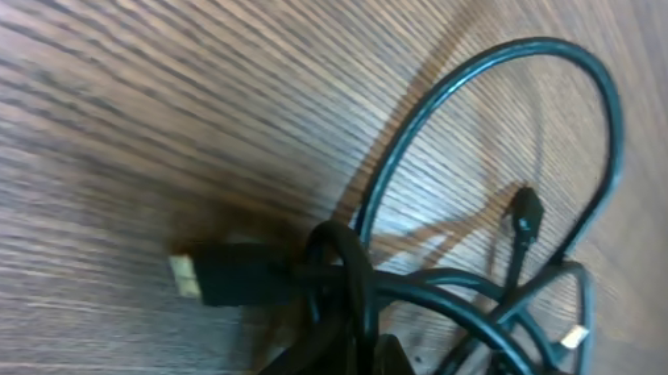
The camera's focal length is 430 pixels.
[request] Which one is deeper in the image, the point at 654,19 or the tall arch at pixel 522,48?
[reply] Probably the point at 654,19.
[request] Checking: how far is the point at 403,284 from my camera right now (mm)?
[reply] Around 97 millimetres.
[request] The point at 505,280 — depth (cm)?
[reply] About 19.1 centimetres from the camera.
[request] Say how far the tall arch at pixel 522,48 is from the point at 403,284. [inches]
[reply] approx 3.9 inches
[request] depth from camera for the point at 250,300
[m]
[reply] About 0.105 metres.
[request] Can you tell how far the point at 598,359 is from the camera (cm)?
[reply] 33.2 centimetres.
